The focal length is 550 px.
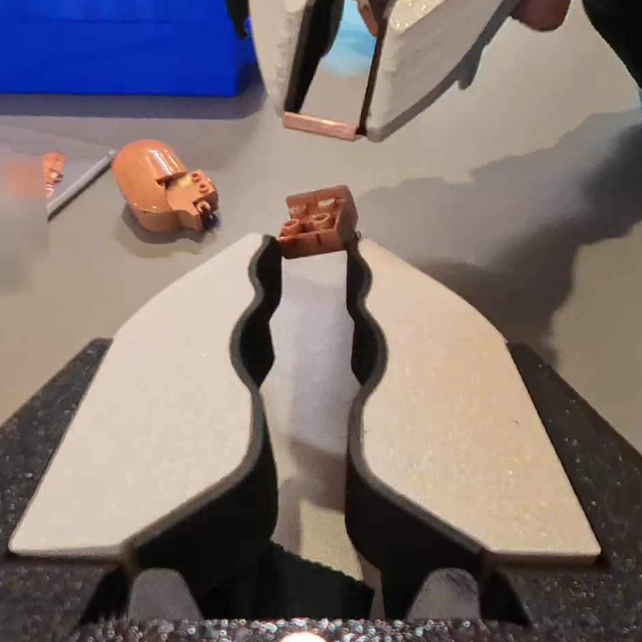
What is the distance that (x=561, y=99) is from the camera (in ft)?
1.23

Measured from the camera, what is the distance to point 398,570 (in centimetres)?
7.4

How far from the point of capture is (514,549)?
0.06 meters

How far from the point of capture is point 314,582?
0.17 m

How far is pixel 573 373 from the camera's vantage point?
221 millimetres

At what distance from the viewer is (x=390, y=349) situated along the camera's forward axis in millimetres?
92

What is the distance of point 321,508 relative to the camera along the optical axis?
0.18 m

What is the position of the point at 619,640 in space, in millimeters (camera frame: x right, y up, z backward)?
(29, -31, -57)

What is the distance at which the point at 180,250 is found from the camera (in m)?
0.27

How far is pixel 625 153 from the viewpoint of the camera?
328mm
